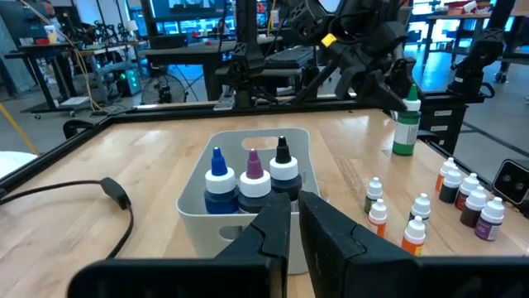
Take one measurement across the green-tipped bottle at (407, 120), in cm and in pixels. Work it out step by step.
Actual span ≈ 12.2 cm
Opposite edges: (402, 155), (414, 85)
Span in the image = sqrt((414 - 402)^2 + (155 - 85)^2) = 71 px
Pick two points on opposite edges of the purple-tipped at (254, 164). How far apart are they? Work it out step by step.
Actual span ≈ 2.7 cm
Opposite edges: (254, 149), (254, 179)
Span in the image = 179 - 149 = 30 px
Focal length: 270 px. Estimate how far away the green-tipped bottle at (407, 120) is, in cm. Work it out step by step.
Depth = focal length * actual span / span in the image = 270 * 12.2 / 71 = 46.4 cm
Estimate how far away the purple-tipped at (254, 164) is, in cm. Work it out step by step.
Depth = focal length * actual span / span in the image = 270 * 2.7 / 30 = 24.3 cm
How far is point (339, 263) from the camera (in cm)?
6.4
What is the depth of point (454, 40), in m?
3.941
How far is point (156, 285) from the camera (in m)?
0.036
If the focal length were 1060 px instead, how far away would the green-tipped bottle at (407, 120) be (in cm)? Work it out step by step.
Depth = focal length * actual span / span in the image = 1060 * 12.2 / 71 = 182.1 cm
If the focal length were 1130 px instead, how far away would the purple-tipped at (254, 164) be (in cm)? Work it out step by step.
Depth = focal length * actual span / span in the image = 1130 * 2.7 / 30 = 101.7 cm
